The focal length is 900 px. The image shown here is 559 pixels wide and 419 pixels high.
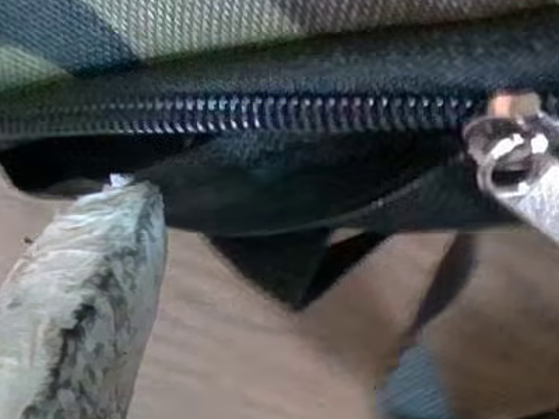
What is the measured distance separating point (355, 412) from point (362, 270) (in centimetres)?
6.5

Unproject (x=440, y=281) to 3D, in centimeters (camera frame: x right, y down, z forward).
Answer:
(5.6, 2.5, 31.0)

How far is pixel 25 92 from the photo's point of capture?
13.9cm

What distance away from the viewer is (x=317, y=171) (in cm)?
12.2

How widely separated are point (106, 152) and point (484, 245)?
180 mm

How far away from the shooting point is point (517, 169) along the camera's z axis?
99 mm

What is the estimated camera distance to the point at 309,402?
0.38 metres

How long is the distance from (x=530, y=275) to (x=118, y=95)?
0.630 feet

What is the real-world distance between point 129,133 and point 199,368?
1.044ft

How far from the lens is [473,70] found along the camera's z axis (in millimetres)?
94

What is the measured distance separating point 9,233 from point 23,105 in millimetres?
404

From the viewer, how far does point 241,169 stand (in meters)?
0.13

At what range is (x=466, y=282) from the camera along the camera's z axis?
0.992 ft

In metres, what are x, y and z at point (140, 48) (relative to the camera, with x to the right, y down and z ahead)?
(-0.017, -0.020, 0.118)

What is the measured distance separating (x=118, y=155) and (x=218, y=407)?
310mm

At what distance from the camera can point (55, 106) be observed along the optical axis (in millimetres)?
132

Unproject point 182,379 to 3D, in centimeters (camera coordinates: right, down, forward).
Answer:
(-4.5, 8.3, 44.6)

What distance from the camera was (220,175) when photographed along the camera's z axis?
133 millimetres
